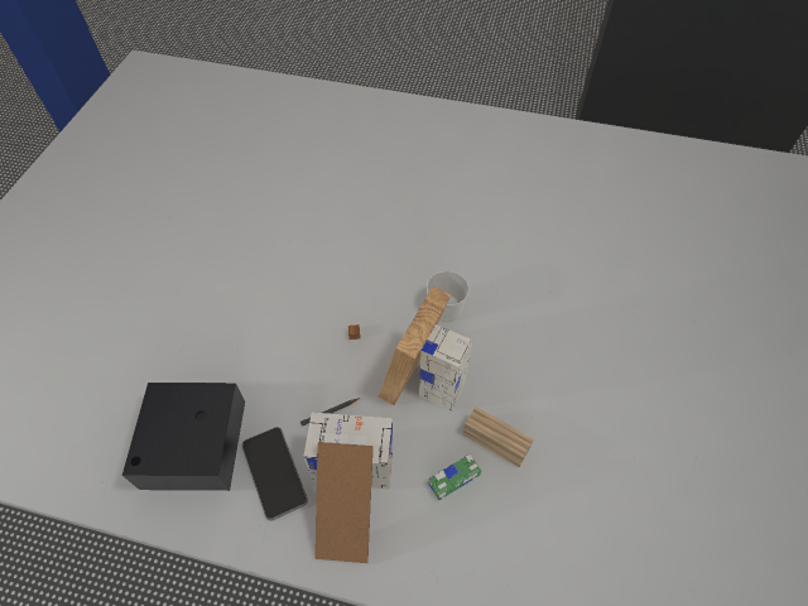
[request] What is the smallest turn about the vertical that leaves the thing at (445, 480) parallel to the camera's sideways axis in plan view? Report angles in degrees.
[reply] Around 31°.
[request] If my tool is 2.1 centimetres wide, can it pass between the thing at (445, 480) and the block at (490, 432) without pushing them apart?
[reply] Yep.
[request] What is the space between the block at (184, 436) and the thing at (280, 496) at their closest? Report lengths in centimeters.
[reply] Around 0.9 centimetres.
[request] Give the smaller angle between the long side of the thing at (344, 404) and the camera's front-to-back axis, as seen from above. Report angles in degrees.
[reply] Around 64°.
